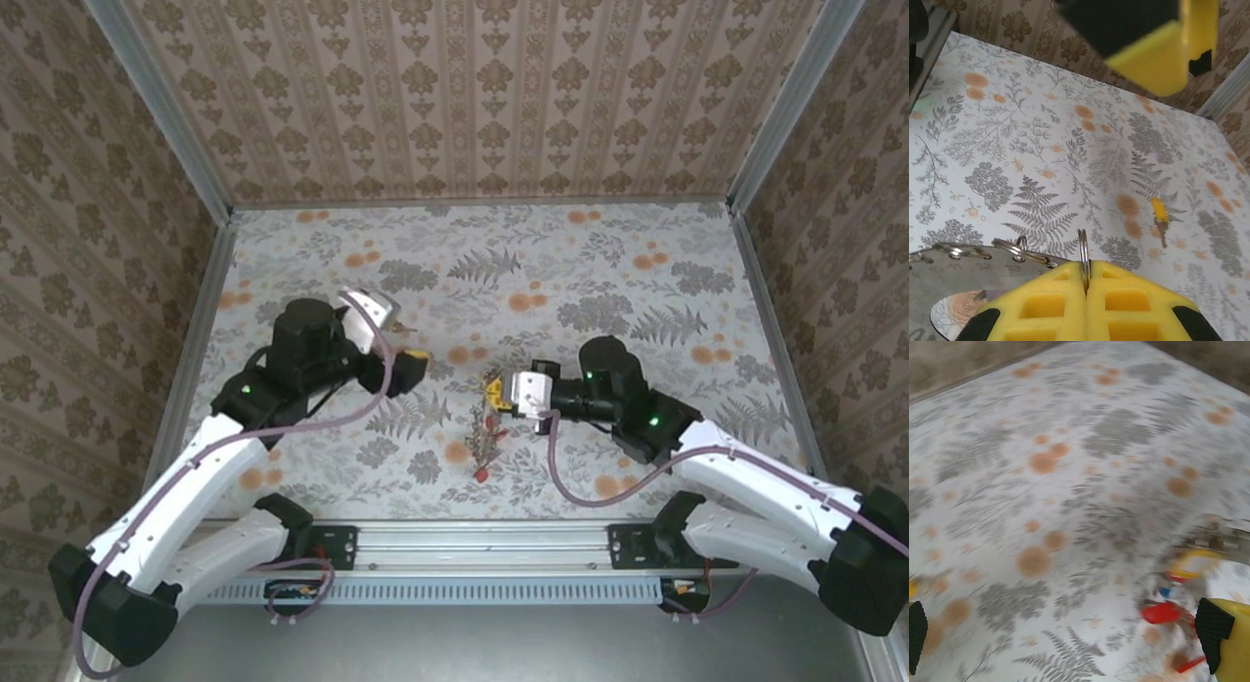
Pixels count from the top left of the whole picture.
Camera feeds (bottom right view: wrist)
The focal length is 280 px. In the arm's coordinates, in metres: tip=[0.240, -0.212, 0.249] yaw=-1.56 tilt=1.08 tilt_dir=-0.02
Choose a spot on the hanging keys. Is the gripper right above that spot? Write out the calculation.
Hanging keys: pixel (1163, 612)
Spot straight below the gripper: (1045, 679)
Gap right in the picture: about 0.136 m
Gap up in the picture: about 0.067 m
Picture right, in the arm's axes = (cos(yaw), sin(yaw)) = (cos(-1.56), sin(-1.56)) = (0.011, -1.000)
Picture up, in the arm's axes = (-sin(yaw), cos(yaw)) = (1.000, 0.011)
Move = gap right * picture right + gap up * picture up = 0.136 * (0.011, -1.000) + 0.067 * (1.000, 0.011) = (0.068, -0.135) m
New position = tip + move = (0.240, -0.212) + (0.068, -0.135) = (0.308, -0.347) m
Distance to move = sqrt(0.068^2 + (-0.135)^2) = 0.151 m
Lined up (within 0.02 m)? 0.151 >= 0.02, so no
